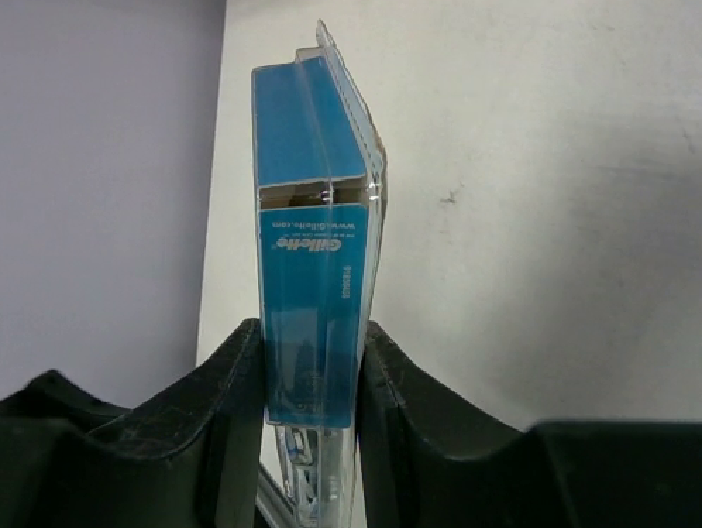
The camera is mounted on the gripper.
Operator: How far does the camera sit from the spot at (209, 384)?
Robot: Approximately 0.095 metres.
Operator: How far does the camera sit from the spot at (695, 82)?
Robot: Approximately 0.211 metres.
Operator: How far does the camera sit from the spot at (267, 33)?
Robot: Approximately 0.519 metres.
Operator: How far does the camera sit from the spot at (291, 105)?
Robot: Approximately 0.124 metres.
